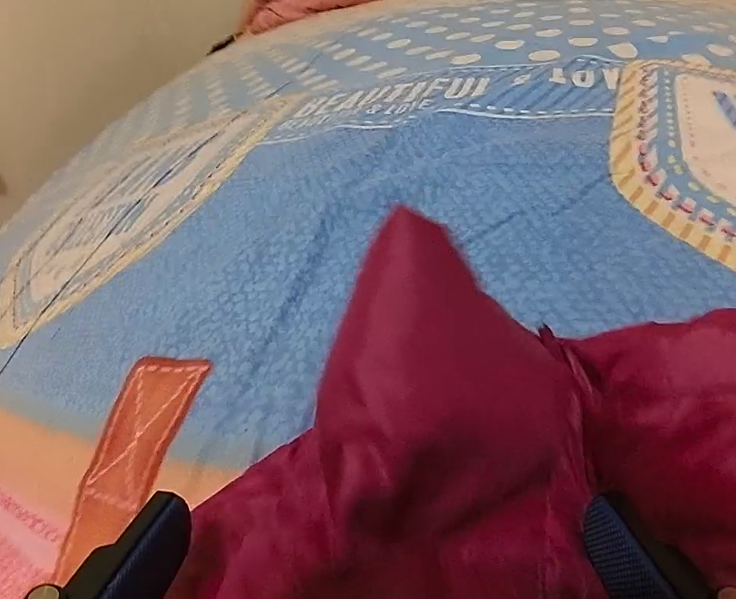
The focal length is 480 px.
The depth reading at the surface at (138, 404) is 0.191 meters.
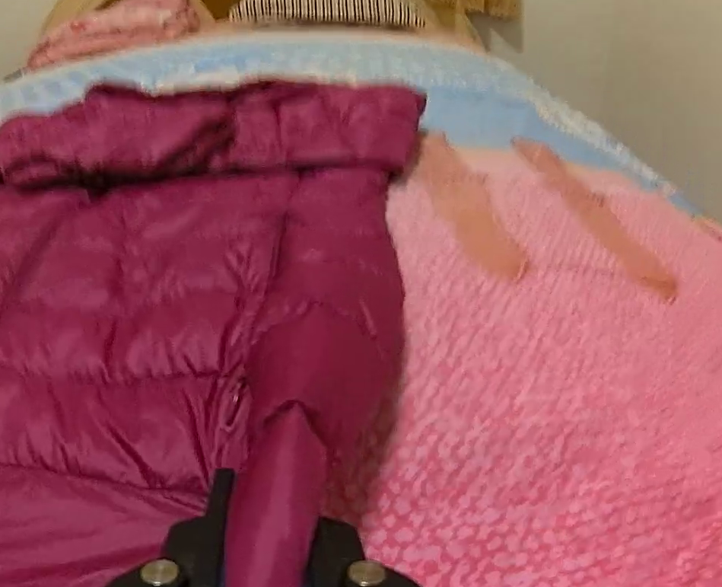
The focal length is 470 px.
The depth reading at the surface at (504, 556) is 0.116 meters.
